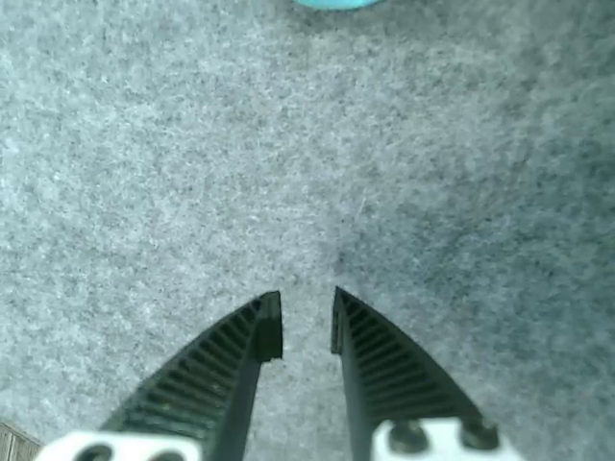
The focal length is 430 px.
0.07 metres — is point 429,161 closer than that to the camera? No.
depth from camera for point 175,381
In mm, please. Around 92 millimetres.
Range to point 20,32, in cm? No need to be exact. It's roughly 16 centimetres from the lens.
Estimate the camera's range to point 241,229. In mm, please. Looks like 150 millimetres.
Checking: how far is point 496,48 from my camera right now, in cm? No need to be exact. That's 12 centimetres.
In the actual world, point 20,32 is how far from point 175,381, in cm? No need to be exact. Close to 15 centimetres.
